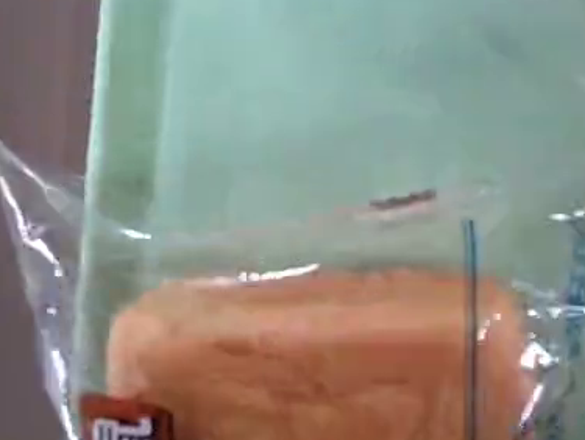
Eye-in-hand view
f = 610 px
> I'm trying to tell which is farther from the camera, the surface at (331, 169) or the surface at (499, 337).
The surface at (331, 169) is farther.
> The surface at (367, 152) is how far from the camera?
Somewhere near 13.1 centimetres.
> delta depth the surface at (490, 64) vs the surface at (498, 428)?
2.8 centimetres more distance.
